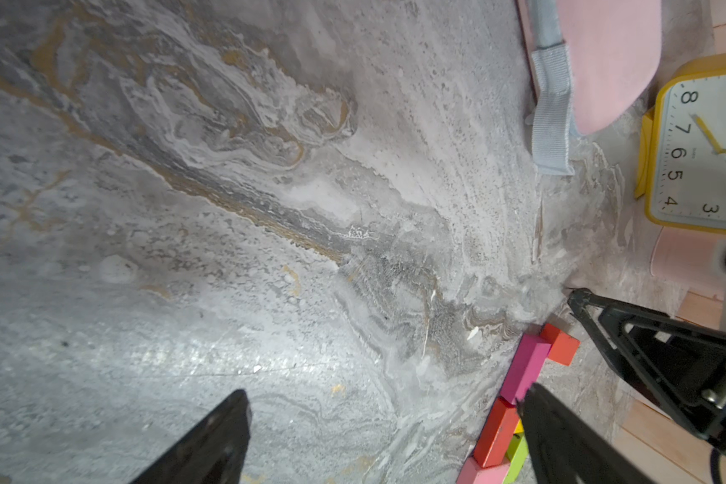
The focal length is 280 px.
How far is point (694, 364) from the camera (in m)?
0.189
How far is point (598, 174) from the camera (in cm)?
26.0
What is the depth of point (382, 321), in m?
0.172
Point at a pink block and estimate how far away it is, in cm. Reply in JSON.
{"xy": [533, 348], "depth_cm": 25.7}
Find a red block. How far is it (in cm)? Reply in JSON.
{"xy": [501, 419], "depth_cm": 26.2}
